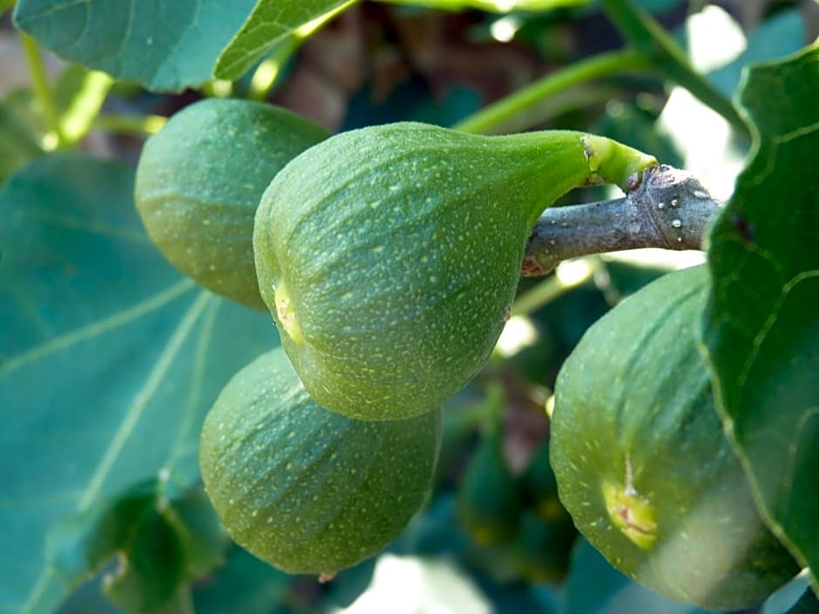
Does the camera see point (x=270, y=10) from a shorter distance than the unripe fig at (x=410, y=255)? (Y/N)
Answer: N
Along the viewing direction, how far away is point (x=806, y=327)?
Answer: Approximately 20.4 centimetres.
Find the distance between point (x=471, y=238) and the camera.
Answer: It's about 21.7 centimetres away.
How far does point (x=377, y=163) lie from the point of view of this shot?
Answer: The depth is 21.9 centimetres.
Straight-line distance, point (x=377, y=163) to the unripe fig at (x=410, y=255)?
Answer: I'd say 1.5 centimetres.
